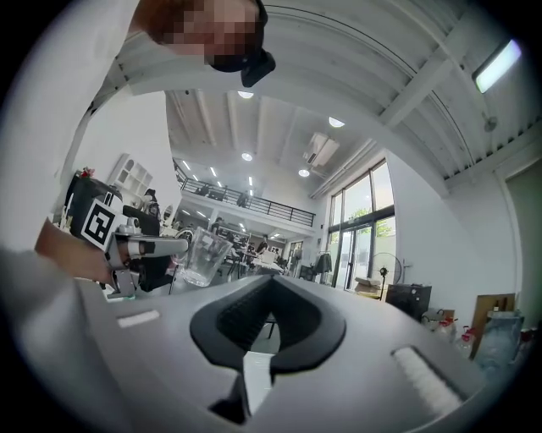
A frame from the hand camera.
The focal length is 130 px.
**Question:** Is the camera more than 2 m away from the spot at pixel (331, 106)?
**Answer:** no

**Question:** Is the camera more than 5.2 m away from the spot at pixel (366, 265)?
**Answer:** no

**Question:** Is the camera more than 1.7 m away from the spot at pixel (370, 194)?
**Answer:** yes

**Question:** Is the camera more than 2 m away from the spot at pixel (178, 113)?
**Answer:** yes

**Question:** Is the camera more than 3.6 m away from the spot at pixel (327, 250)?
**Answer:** yes

